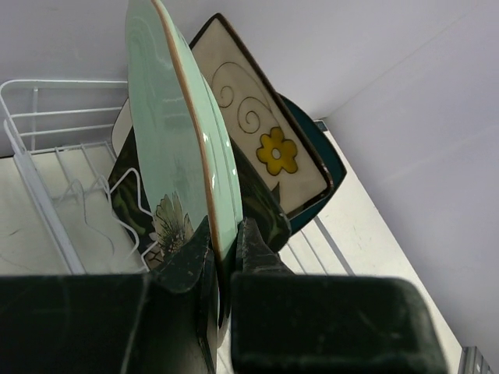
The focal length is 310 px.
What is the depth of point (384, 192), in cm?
85.9
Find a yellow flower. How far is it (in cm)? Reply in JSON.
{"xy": [277, 152], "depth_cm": 29.9}
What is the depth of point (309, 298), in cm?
3.3
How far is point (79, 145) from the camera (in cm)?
37.8
